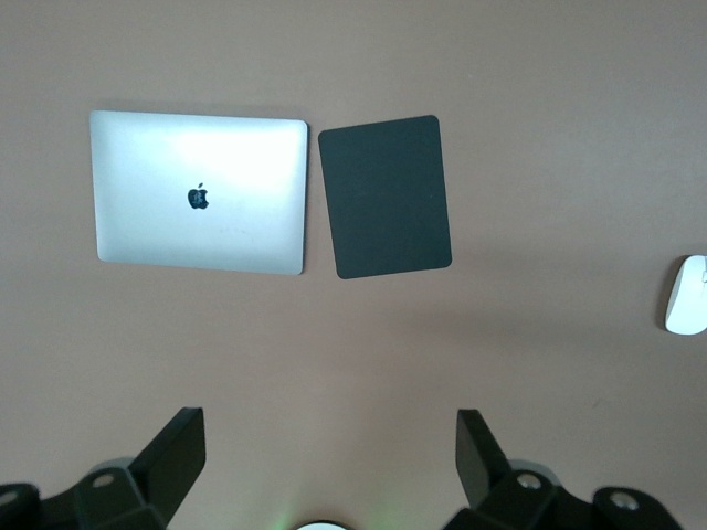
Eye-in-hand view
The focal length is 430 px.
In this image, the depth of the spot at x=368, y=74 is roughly 56.6 centimeters.
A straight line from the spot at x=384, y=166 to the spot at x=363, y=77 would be 11.8 centimeters long.
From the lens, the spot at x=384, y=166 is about 58.6 centimeters away.
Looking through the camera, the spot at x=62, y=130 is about 60.0 centimeters away.
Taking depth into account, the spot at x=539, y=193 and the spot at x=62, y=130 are 67.3 centimeters apart.
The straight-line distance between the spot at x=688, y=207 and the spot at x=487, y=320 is 31.0 centimeters.
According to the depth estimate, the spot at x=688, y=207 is 57.8 centimeters from the camera.
